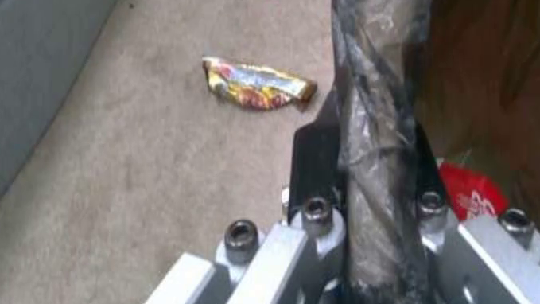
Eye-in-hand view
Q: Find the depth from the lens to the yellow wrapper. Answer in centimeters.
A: 70.0
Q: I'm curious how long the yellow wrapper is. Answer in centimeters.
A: 19.0
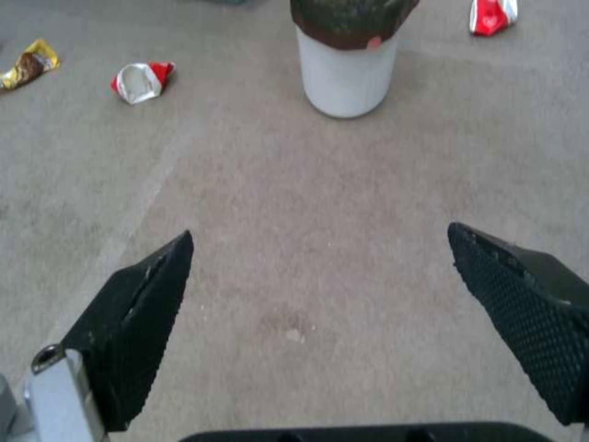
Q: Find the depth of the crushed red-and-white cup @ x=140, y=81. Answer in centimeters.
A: 79.5
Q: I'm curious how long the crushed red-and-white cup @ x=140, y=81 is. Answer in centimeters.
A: 16.1
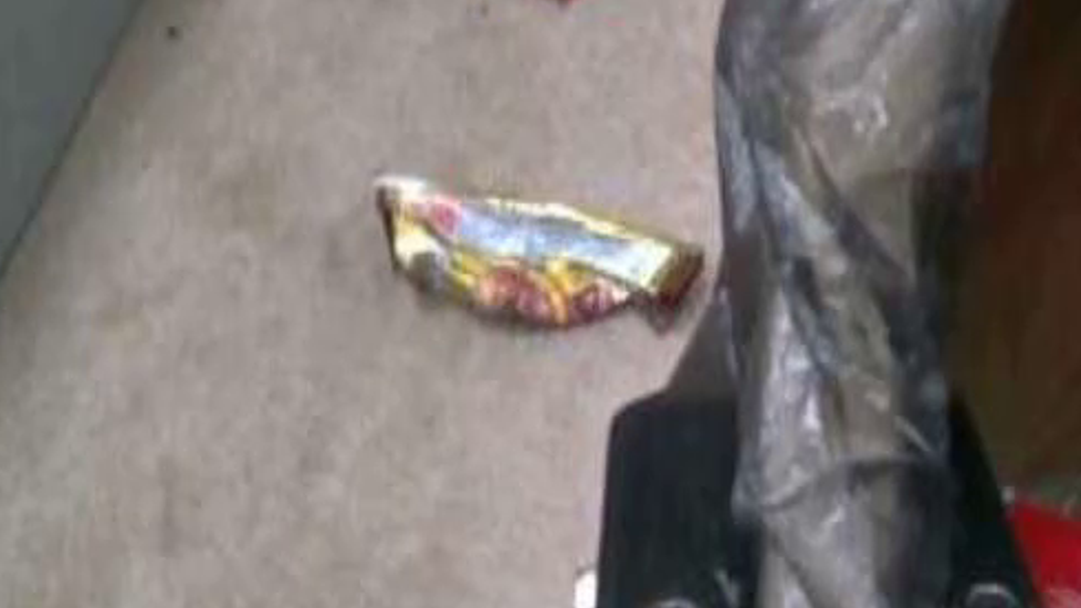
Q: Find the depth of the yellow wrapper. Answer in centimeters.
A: 68.2
